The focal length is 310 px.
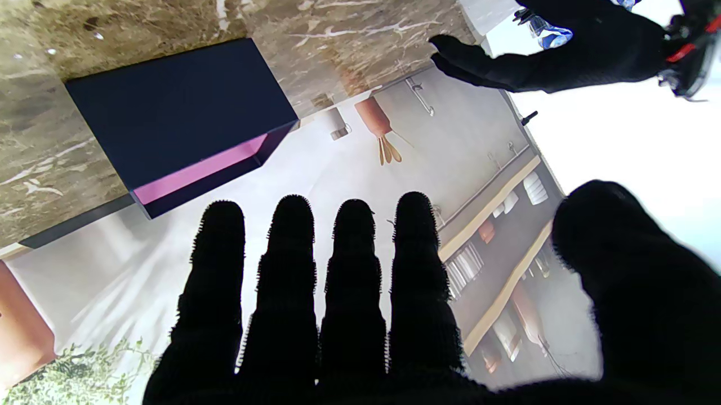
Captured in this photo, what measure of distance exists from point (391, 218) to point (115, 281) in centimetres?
53.7

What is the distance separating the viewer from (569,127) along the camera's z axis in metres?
1.006

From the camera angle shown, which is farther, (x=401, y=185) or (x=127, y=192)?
(x=401, y=185)

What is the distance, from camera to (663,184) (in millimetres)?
931

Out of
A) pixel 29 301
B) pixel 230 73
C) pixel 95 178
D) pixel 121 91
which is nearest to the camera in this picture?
pixel 121 91

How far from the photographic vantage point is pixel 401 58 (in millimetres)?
563

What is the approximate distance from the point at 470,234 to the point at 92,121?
81.4 centimetres

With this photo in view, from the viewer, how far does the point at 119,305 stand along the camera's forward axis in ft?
1.541

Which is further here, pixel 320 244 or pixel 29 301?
pixel 320 244

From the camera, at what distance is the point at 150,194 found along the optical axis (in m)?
0.278

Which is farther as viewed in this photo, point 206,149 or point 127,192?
point 127,192

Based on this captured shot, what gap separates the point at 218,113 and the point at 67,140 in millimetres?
133

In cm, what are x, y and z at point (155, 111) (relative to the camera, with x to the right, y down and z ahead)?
(-12.5, -5.8, 19.7)

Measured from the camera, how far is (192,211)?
1.794 ft

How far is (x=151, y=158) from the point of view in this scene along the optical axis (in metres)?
0.192

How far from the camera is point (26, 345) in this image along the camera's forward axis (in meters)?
0.406

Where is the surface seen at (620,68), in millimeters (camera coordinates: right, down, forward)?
(215, -106, 242)

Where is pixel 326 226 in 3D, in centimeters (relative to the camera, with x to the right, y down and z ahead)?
(-5.0, 5.4, 66.2)

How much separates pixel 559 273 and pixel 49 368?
1.216 metres

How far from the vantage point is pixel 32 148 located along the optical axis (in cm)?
21.9

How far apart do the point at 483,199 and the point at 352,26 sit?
689 millimetres

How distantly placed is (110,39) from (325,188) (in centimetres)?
51.9

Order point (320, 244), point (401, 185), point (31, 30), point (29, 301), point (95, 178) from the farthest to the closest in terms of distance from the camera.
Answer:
point (401, 185), point (320, 244), point (29, 301), point (95, 178), point (31, 30)
